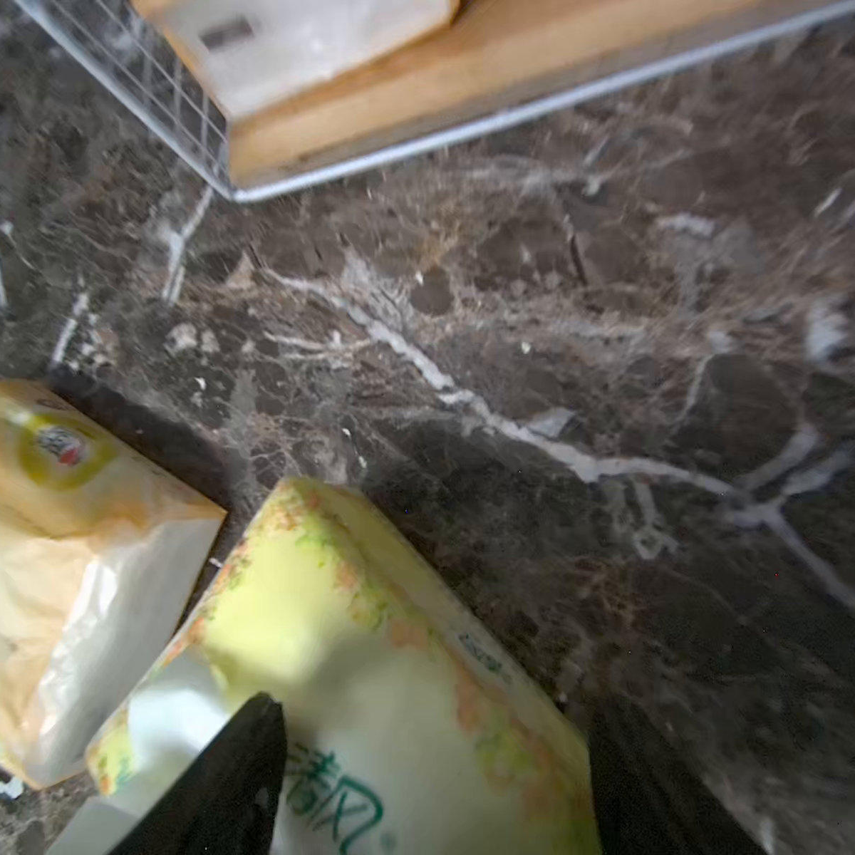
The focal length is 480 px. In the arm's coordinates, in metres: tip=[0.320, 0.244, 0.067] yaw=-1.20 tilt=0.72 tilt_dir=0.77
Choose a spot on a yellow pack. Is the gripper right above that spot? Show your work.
Yellow pack: pixel (368, 614)
Spot straight below the gripper: (433, 712)
Error right in the picture ~ -0.015 m
Error up in the picture ~ 0.017 m
Picture right, in the arm's axes = (cos(yaw), sin(yaw)) = (cos(-1.20), sin(-1.20)) = (0.362, -0.932)
Picture up, in the arm's axes = (-sin(yaw), cos(yaw)) = (0.932, 0.362)
Move = error right * picture right + error up * picture up = -0.015 * (0.362, -0.932) + 0.017 * (0.932, 0.362) = (0.010, 0.020) m
Goal = tip + move = (0.320, 0.244) + (0.010, 0.020) = (0.330, 0.264) m
Distance to move = sqrt(0.010**2 + 0.020**2) = 0.022 m
Lined up (within 0.02 m)? 0.022 >= 0.02, so no
